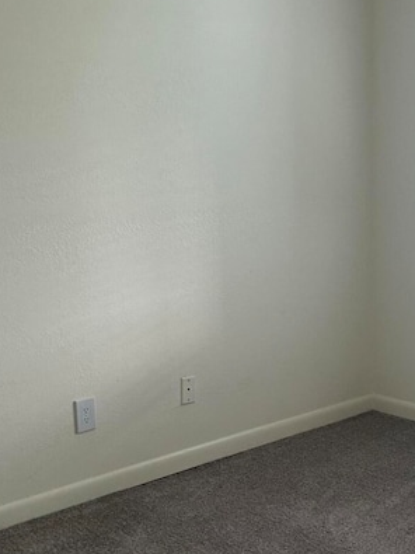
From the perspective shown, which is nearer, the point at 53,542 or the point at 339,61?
the point at 53,542

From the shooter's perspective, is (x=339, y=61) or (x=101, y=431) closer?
(x=101, y=431)

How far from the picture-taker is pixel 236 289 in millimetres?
3903

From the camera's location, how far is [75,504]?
342 centimetres

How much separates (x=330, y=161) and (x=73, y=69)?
141cm

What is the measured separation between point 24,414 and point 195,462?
0.85 metres

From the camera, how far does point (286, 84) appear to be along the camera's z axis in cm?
400

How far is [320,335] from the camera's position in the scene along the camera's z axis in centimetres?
426

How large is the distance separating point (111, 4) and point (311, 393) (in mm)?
1966

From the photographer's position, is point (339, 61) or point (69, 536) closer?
point (69, 536)

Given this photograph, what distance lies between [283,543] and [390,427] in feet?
4.42

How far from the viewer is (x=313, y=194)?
13.6 feet

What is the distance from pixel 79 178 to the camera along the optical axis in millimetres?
3353

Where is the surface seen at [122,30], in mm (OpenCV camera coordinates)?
(-315, -922, 3427)

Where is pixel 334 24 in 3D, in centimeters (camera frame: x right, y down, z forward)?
(59, -116, 417)

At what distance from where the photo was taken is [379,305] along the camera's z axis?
4.44 meters

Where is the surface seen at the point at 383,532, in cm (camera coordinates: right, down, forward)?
(61, 88, 306)

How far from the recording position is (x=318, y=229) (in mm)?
4201

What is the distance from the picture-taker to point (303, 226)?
4.13 meters

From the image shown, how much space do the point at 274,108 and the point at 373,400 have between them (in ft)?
5.07

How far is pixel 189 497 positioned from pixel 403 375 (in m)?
1.41
